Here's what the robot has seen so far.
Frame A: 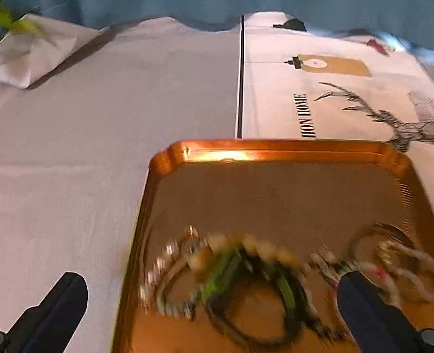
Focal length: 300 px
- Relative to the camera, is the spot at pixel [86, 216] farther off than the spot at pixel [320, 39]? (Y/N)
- N
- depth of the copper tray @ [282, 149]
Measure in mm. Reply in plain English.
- From where the picture was taken, the copper tray @ [282, 149] is about 283 mm away.
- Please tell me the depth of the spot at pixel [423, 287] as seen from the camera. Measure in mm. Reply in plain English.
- In camera coordinates, the spot at pixel [423, 287] has a depth of 182 mm.
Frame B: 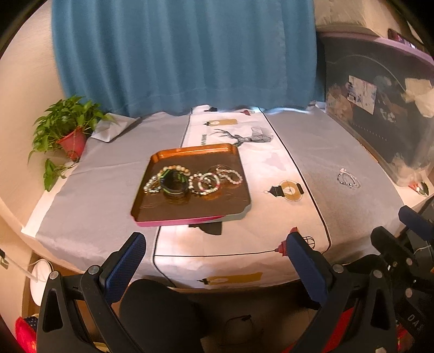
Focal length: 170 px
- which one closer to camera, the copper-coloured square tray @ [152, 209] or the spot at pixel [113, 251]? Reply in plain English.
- Weighing the copper-coloured square tray @ [152, 209] against the spot at pixel [113, 251] for camera distance, the nearer is the spot at pixel [113, 251].
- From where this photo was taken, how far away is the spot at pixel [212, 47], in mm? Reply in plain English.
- Looking through the camera, the spot at pixel [212, 47] is about 491 mm away.
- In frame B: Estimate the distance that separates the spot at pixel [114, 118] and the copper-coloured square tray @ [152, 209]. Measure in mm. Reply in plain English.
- A straight line from the spot at pixel [114, 118] to the copper-coloured square tray @ [152, 209] would be 538 mm long.
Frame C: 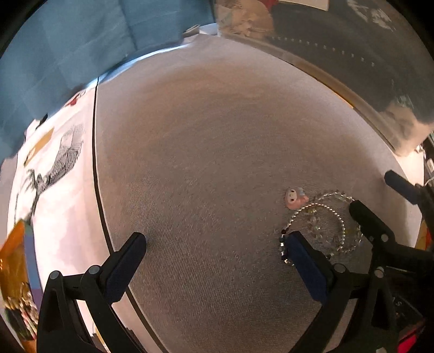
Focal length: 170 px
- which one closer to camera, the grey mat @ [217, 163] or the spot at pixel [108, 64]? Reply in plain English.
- Comparing how far the grey mat @ [217, 163] and the spot at pixel [108, 64] are from the camera, the nearer is the grey mat @ [217, 163].
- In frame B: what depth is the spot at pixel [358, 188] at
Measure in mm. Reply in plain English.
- The camera is separated from the spot at pixel [358, 188] by 318 mm.
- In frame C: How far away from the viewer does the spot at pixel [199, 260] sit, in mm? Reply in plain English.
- The spot at pixel [199, 260] is at a depth of 108 mm.
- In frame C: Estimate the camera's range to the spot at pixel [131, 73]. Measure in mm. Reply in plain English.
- Seen from the camera, the spot at pixel [131, 73] lies at a depth of 270 mm.
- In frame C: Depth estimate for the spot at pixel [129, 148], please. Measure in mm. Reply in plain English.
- The image puts the spot at pixel [129, 148] at a depth of 160 mm.
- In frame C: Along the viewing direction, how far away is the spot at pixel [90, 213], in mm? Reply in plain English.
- The spot at pixel [90, 213] has a depth from the camera of 127 mm.
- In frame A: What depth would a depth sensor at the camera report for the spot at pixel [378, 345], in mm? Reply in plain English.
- The range from the camera to the spot at pixel [378, 345] is 71 mm.
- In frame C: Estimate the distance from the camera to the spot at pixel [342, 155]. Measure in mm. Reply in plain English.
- The spot at pixel [342, 155] is at a depth of 140 mm.
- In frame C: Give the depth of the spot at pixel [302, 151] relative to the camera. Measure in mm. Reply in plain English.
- Measured from the camera, the spot at pixel [302, 151] is 145 mm away.
